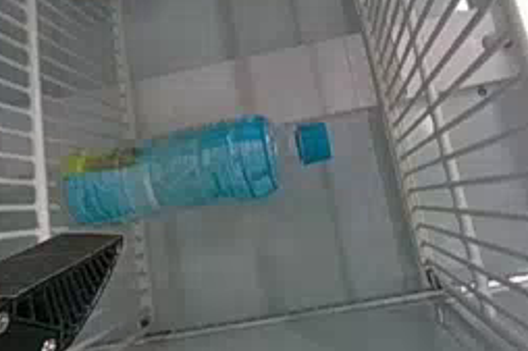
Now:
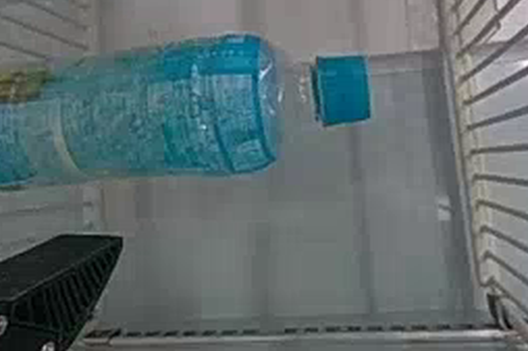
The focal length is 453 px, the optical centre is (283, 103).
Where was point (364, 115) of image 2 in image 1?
[328, 156]
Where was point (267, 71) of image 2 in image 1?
[270, 136]
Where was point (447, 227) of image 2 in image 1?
[396, 229]
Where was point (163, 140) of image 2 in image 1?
[213, 182]
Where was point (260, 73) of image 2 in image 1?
[267, 137]
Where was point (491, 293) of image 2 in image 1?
[428, 269]
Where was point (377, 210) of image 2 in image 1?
[347, 222]
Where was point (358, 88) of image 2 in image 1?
[323, 141]
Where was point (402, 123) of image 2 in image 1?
[358, 158]
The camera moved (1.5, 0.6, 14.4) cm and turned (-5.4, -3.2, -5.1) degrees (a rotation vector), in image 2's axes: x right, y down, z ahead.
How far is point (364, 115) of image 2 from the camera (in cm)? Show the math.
Match in image 1: (328, 156)
Lens distortion: small
With the camera's turn undone = (328, 156) rotated by (5.4, 3.2, 5.1) degrees = (350, 118)
Disparity in x = 350 - 364 = -14 px
Pixels from centre = 350 - 283 = 67 px
Depth = (focal length * move right - pixels from centre * move ahead) / disparity = (453 * 1.5 - 67 * 14.4) / (-14) = (679.5 - 964.8) / (-14) = -285.3 / (-14) = 20.4 cm
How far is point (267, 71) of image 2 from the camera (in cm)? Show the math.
Match in image 1: (270, 136)
Lens distortion: small
With the camera's turn undone = (270, 136) rotated by (5.4, 3.2, 5.1) degrees = (294, 93)
Disparity in x = 294 - 267 = 27 px
Pixels from centre = 294 - 283 = 11 px
Depth = (focal length * move right - pixels from centre * move ahead) / disparity = (453 * 1.5 - 11 * 14.4) / 27 = (679.5 - 158.4) / 27 = 521.1 / 27 = 19.3 cm
